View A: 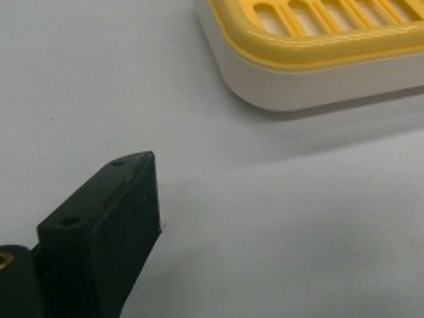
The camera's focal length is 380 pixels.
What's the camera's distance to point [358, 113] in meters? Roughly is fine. 0.15
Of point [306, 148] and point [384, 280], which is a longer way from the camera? point [306, 148]
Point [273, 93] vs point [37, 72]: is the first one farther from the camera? nope
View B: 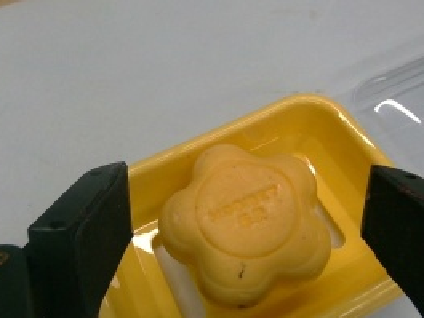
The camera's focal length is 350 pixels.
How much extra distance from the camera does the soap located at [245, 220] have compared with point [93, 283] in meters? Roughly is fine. 0.05
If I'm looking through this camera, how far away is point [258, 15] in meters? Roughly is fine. 0.24
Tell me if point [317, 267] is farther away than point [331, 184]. nope
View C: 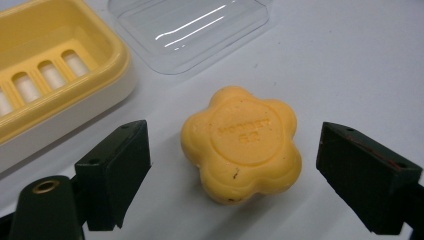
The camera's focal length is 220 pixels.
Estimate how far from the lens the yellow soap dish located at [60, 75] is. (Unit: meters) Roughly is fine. 0.16
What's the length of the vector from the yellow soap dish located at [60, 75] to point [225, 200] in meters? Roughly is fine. 0.15
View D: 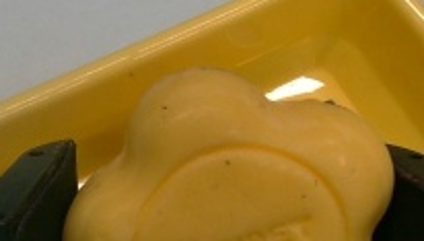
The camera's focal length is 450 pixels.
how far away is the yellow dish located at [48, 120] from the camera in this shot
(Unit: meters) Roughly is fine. 0.11
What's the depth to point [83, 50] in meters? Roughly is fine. 0.15
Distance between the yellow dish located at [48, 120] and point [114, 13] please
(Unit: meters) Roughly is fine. 0.06
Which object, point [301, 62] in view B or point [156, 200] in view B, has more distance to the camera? point [301, 62] in view B
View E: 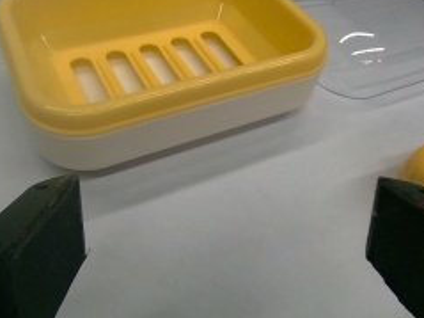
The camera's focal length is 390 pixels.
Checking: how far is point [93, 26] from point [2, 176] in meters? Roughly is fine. 0.09
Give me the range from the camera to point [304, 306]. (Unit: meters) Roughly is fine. 0.13
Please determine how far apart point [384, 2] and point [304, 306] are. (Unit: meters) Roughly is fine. 0.23
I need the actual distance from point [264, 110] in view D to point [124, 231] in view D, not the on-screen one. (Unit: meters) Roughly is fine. 0.03
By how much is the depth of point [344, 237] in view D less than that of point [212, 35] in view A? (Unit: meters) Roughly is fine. 0.07
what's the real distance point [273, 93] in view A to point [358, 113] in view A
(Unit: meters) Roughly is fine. 0.04
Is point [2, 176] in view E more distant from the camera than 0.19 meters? nope
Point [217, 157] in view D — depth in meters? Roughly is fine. 0.07
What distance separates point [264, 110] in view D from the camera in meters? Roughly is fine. 0.08
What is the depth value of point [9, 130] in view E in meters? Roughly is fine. 0.16
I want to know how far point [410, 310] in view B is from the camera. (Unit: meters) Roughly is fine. 0.15
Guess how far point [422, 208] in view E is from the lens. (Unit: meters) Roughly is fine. 0.08
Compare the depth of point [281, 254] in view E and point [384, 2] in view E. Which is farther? point [384, 2] in view E
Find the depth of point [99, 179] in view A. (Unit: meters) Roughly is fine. 0.08
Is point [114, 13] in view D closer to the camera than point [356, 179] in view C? nope
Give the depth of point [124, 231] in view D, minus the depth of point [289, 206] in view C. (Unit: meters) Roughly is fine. -0.05
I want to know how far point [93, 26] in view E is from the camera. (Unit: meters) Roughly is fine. 0.19
